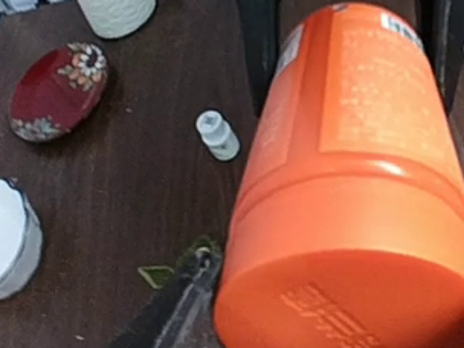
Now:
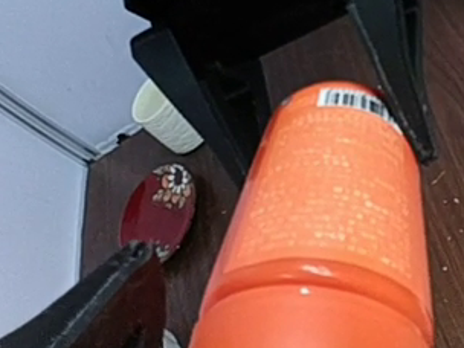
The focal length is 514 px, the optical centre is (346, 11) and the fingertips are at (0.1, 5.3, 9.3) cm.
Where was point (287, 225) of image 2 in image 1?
[392, 125]
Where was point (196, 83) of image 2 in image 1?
out of view
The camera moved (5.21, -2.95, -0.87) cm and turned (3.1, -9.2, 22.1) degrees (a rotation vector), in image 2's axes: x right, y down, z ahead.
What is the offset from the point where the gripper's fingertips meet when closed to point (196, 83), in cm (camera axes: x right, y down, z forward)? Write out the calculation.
In image 1: out of view, so can't triangulate
Depth: about 16.5 cm
Right of the camera: about -5.0 cm
Down from the camera: about 2.4 cm
Offset = (right, down, depth) - fingertips = (-5.0, 2.4, 16.5) - (0.1, 5.3, 9.3) = (-5.1, -2.9, 7.2) cm
Would closing now pinch that exact spot? no
